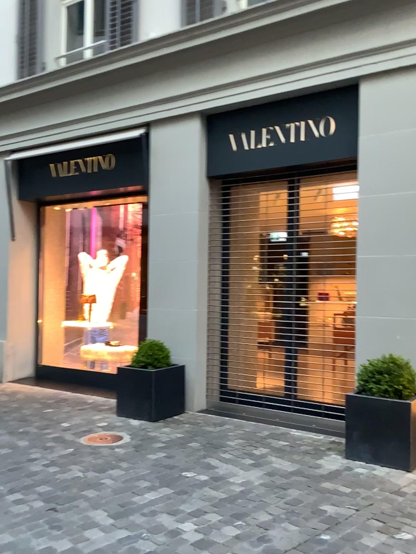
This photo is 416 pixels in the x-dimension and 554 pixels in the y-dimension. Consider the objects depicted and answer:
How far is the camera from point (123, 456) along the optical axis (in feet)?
14.4

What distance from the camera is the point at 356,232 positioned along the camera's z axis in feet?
16.3

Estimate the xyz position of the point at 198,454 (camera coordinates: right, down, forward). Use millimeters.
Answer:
(-74, 1393, 4469)

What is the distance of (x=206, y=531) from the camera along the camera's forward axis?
3.04 metres

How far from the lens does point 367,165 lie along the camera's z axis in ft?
16.1

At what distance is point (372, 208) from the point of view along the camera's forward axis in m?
4.86

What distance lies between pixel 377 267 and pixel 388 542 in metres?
2.46

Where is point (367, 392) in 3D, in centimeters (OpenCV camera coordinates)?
(121, 88, 431)

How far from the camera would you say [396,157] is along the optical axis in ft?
15.6

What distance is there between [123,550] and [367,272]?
3.05 metres

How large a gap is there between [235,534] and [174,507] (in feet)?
1.66

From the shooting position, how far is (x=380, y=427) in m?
4.21

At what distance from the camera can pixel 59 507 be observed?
133 inches

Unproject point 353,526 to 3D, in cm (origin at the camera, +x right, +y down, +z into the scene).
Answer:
(80, 137, 310)

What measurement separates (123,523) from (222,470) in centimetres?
108

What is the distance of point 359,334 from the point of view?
4947 millimetres
